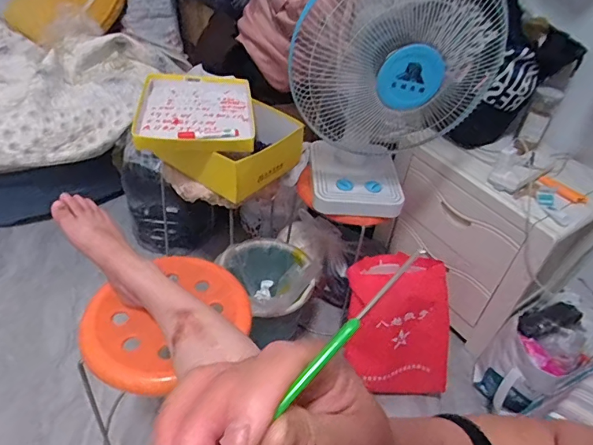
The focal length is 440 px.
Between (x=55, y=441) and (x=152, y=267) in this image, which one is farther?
(x=55, y=441)

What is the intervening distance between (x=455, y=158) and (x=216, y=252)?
0.866 m

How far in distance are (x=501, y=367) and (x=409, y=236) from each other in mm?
454

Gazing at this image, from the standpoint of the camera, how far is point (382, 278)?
102.4cm

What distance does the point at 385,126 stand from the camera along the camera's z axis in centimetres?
140.8

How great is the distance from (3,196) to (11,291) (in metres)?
0.321

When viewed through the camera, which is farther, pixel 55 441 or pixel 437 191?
pixel 437 191

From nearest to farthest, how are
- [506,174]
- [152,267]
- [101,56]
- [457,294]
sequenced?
[152,267] → [506,174] → [457,294] → [101,56]

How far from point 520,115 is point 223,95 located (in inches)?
35.14

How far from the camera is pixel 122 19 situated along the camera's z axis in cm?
190.5

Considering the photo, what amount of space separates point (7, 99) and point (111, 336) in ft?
3.894

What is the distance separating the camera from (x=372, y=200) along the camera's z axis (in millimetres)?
1055

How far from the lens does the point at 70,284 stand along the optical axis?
4.486 ft

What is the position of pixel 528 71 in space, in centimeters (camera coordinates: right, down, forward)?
(68.9, -44.7, 128.0)

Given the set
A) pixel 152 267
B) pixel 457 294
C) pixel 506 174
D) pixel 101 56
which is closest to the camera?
pixel 152 267

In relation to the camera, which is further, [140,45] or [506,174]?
[140,45]

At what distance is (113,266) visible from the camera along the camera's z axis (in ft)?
2.435

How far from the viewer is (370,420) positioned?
212 mm

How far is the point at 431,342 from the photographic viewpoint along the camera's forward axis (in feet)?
3.603

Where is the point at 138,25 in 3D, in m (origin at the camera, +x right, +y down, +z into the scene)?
(-0.637, -0.796, 1.839)

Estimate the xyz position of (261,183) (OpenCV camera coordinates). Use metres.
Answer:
(-0.083, -0.095, 1.093)

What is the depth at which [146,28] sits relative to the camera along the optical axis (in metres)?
1.833

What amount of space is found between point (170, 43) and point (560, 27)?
1.617m
